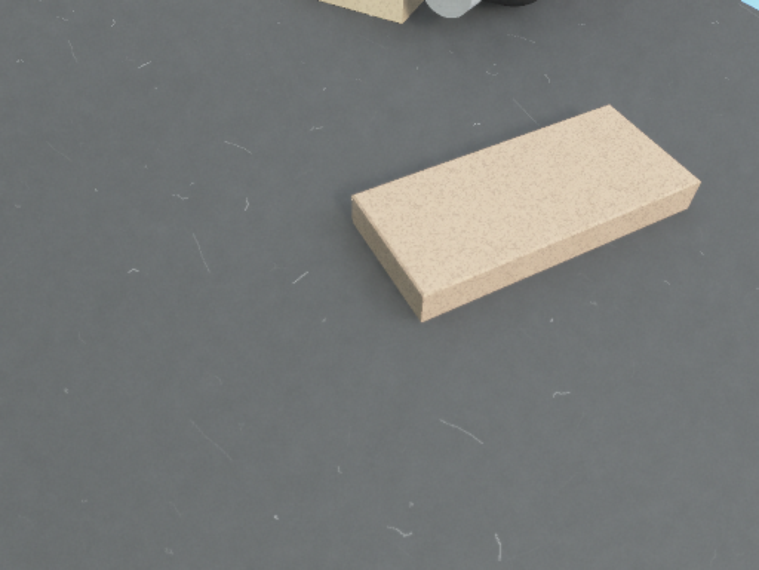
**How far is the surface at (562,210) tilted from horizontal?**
0 deg

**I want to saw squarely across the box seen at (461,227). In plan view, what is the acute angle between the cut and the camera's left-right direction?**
62 deg

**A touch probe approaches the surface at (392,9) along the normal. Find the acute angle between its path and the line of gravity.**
90 deg

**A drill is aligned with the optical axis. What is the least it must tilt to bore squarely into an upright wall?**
51 deg

